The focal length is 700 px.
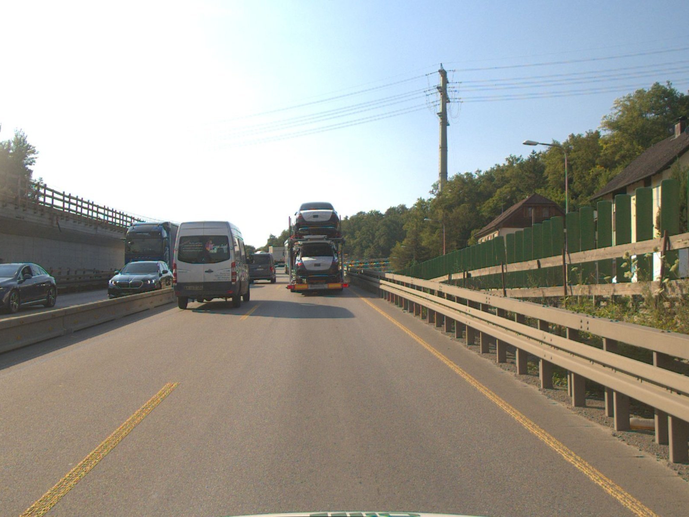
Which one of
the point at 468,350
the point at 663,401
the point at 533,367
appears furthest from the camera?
the point at 468,350

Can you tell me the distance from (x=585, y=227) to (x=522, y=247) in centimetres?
399

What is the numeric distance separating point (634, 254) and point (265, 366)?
508 cm

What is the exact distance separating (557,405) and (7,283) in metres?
18.3

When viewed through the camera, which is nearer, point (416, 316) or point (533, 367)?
point (533, 367)

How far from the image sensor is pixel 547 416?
6.83 metres

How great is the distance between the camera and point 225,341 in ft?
42.6

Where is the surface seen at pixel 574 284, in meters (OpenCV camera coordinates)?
(3.43, 0.37, 10.45)

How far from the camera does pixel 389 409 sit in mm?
7038

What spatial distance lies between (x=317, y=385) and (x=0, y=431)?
3.57m

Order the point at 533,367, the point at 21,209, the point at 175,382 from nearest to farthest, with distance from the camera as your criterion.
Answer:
the point at 175,382 < the point at 533,367 < the point at 21,209

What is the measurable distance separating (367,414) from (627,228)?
17.1ft

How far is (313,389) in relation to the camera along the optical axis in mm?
8108

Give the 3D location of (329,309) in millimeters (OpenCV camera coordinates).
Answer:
(-436, 1416, 20332)

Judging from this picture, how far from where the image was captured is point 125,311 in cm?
1876

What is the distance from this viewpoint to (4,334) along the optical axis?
36.8 feet

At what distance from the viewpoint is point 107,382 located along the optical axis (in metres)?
8.46

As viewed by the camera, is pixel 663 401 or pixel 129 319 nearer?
pixel 663 401

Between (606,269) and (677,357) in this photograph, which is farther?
(606,269)

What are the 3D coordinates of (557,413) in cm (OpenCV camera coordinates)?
(213, 148, 699)

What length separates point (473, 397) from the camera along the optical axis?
7.77m

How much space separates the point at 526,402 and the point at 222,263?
14.2 metres

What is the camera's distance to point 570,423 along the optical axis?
674 cm
